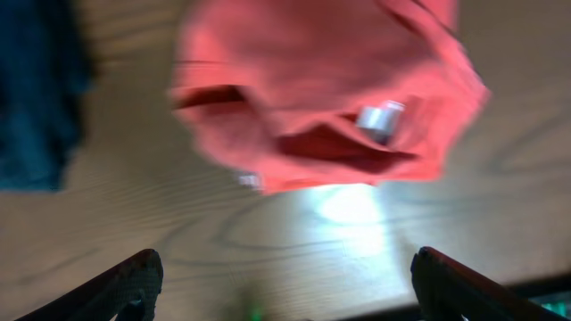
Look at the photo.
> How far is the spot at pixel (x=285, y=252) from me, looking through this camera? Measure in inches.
13.7 inches.
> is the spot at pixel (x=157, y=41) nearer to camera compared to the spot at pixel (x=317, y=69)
Nope.
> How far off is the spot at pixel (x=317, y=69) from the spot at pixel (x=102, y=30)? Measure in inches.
8.9 inches.
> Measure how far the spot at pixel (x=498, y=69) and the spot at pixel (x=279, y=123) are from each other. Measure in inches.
8.4 inches.
